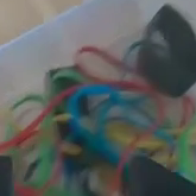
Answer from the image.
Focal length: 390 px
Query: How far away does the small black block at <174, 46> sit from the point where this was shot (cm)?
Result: 23.3 cm.
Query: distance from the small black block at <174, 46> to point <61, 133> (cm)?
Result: 8.2 cm.
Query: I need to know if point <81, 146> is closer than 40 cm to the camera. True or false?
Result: True.
